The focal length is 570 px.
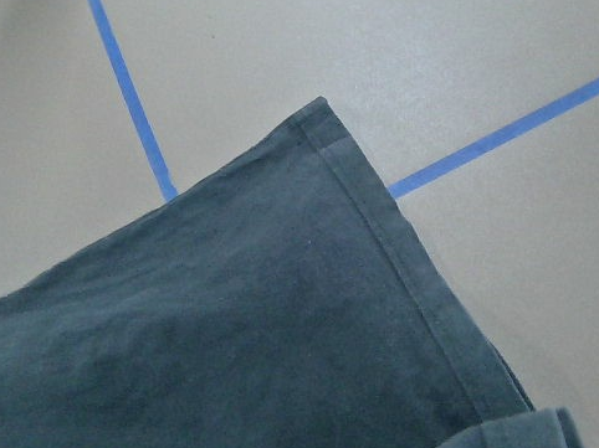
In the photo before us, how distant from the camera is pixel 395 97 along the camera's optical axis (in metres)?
0.38

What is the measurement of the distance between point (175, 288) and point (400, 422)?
0.502ft

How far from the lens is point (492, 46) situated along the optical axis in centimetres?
37.4

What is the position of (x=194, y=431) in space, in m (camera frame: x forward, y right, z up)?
(0.305, -0.056, -0.111)

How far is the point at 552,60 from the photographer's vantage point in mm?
358

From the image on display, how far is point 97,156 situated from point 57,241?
0.218ft

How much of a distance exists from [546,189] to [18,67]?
1.346 ft

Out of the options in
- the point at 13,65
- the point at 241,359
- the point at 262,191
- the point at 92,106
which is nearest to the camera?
the point at 241,359

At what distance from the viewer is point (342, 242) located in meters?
0.34

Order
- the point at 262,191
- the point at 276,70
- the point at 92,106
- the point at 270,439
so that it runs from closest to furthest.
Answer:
the point at 270,439 < the point at 262,191 < the point at 276,70 < the point at 92,106

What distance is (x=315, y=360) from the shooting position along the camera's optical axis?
30.7 centimetres

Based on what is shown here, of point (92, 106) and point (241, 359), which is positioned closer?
point (241, 359)

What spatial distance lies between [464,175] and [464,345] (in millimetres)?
105

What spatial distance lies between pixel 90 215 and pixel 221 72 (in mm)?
136

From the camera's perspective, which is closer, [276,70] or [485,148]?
[485,148]

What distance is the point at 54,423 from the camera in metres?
0.33

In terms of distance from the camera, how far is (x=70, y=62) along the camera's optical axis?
0.46 meters

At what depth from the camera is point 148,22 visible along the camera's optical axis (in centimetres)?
46.2

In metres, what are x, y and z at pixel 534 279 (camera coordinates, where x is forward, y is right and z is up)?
(0.301, 0.126, -0.030)

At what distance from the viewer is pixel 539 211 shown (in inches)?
12.47

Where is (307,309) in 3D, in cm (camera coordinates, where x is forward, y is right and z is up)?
(32.1, 0.5, -4.8)

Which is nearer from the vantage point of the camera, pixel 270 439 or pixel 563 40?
pixel 270 439

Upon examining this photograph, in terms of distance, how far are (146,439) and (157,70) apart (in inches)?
10.43
